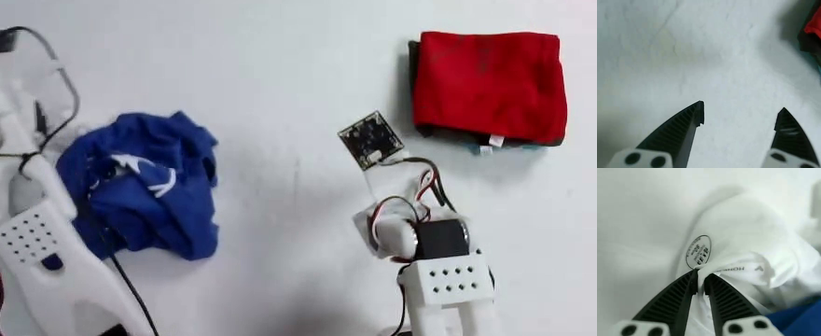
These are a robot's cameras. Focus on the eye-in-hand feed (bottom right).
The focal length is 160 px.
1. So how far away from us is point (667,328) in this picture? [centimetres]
Roughly 7.3cm.
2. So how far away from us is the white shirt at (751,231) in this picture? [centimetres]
Roughly 13.3cm.
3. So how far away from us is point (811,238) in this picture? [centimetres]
Roughly 14.0cm.
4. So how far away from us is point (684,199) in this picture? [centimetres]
Roughly 13.6cm.
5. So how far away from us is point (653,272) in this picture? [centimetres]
Roughly 15.4cm.
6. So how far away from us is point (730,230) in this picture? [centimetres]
Roughly 13.5cm.
